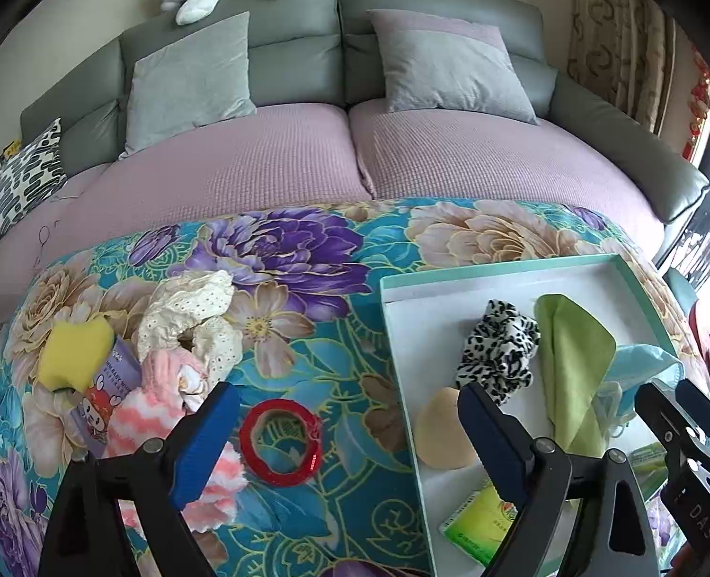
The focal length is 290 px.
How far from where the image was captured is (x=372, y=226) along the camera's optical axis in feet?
0.952

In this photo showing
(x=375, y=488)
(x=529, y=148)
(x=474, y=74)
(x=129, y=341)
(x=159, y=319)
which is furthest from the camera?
(x=474, y=74)

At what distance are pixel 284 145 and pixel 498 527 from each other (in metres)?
0.545

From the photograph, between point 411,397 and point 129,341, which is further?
point 129,341

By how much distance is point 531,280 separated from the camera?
0.234m

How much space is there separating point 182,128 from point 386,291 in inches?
26.89

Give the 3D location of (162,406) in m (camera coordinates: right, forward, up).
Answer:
(-0.098, 0.115, -0.058)

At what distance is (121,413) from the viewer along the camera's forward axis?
0.101 metres

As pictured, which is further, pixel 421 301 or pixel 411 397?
pixel 421 301

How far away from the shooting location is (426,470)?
0.151 m

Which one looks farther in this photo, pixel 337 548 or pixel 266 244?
pixel 266 244

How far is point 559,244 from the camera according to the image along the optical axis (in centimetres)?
27.8

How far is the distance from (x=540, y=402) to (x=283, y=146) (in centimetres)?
49.2

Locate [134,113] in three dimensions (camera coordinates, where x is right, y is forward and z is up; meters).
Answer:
(-0.589, 0.508, 0.490)

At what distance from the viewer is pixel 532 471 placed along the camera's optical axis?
0.060 m

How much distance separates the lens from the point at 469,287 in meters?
0.229

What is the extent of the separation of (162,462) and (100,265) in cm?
36.1

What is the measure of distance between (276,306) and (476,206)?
25.7cm

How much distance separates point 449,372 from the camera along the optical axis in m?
0.192

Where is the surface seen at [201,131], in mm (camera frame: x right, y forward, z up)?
(-345, 527, 366)

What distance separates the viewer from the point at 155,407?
0.365 feet

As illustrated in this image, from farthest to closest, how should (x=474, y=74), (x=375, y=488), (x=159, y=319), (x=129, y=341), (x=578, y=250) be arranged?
(x=474, y=74), (x=578, y=250), (x=129, y=341), (x=159, y=319), (x=375, y=488)

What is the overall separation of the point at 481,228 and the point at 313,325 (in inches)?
8.12
